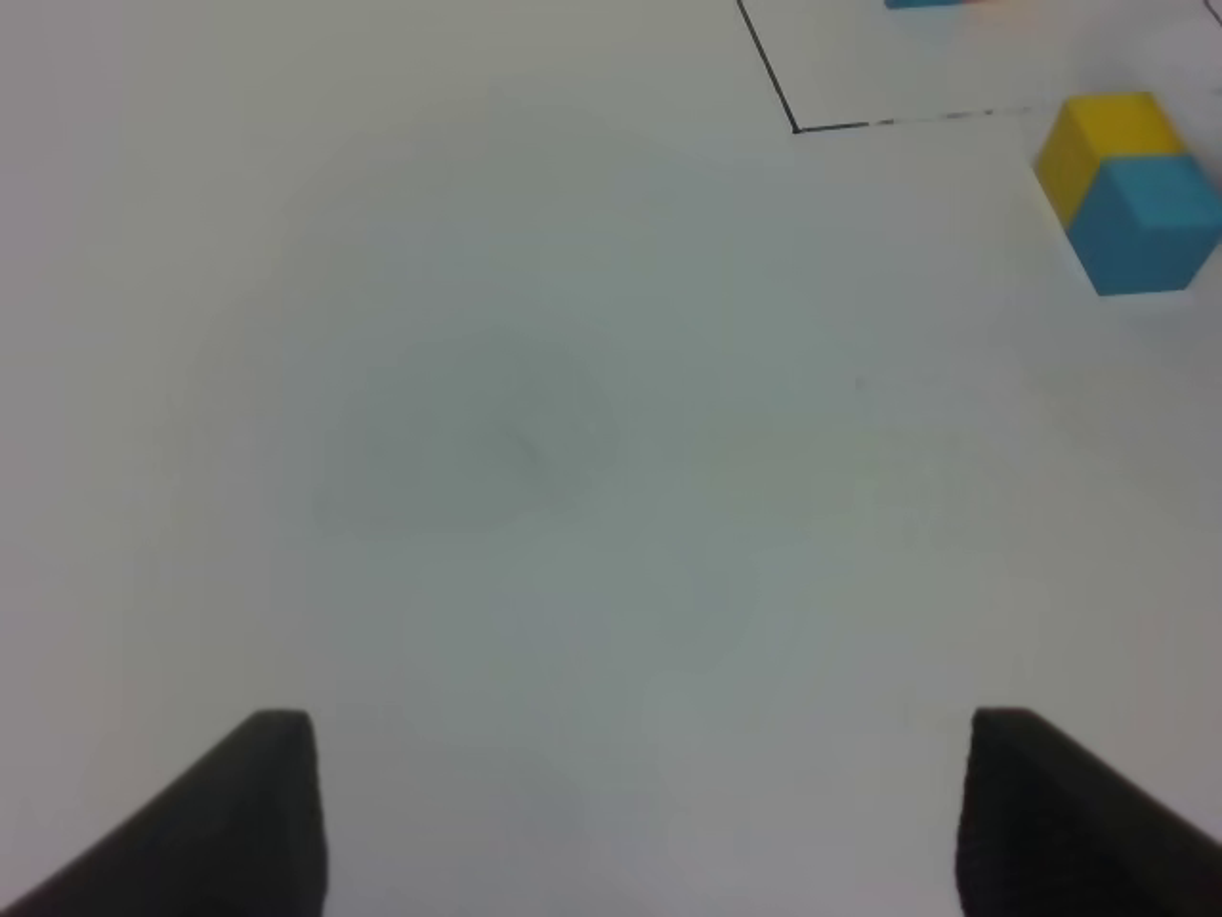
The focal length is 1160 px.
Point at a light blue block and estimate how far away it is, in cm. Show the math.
Position in the image: (1148, 224)
Edges: (1140, 157), (1150, 290)
Span in the image = √((1150 − 1140)² + (290 − 157)²) = 133 px
Physical span ≈ 5.1 cm
Depth = focal length × physical span / span in the image = 1160 × 5.1 / 133 = 44.5 cm
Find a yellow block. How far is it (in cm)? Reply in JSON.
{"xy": [1096, 128], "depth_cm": 45.8}
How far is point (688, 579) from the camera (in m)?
0.386
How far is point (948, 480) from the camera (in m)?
0.410
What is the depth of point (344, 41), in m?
0.539
